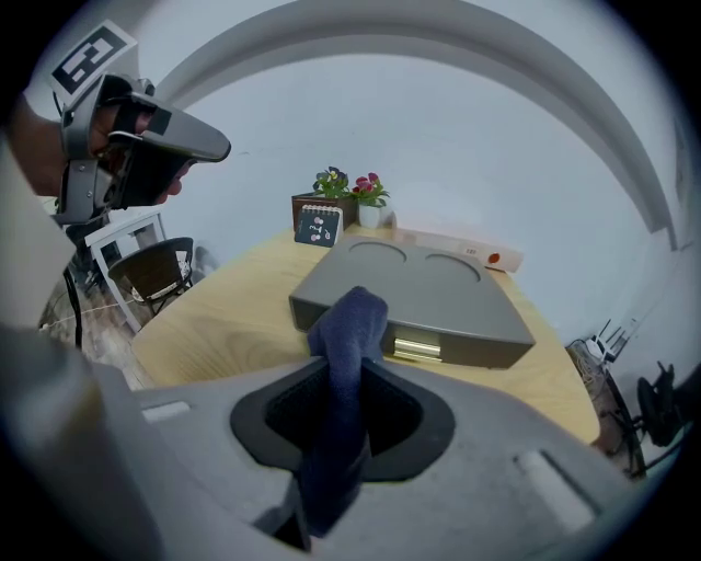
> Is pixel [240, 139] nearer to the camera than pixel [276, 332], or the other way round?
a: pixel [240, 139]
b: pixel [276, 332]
b
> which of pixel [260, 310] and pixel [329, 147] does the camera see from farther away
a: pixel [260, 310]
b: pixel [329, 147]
b
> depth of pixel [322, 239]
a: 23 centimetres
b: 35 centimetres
b
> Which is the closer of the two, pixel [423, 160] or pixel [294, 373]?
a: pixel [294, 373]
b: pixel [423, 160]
a
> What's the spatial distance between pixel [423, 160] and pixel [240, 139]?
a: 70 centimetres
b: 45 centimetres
a
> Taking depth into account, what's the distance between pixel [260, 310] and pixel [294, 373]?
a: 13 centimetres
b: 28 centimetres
a
